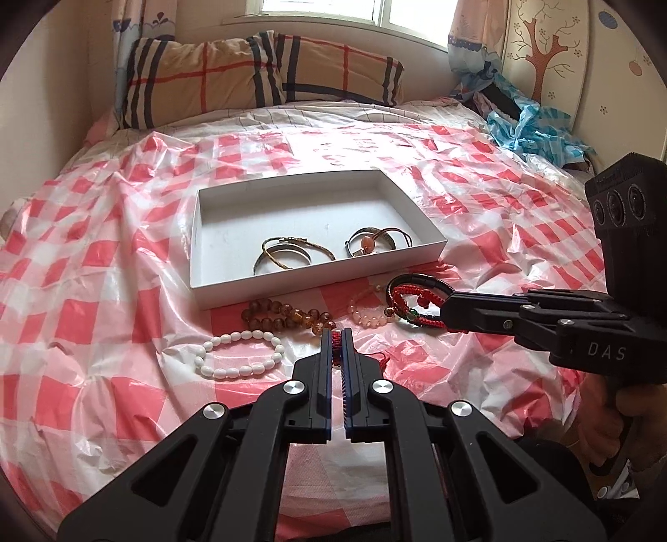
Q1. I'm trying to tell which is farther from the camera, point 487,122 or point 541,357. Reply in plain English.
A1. Point 487,122 is further away.

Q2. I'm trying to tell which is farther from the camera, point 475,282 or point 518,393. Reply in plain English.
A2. Point 475,282 is further away.

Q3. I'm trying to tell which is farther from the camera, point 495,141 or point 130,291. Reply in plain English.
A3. Point 495,141 is further away.

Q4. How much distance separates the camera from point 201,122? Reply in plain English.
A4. Maybe 69.8 cm.

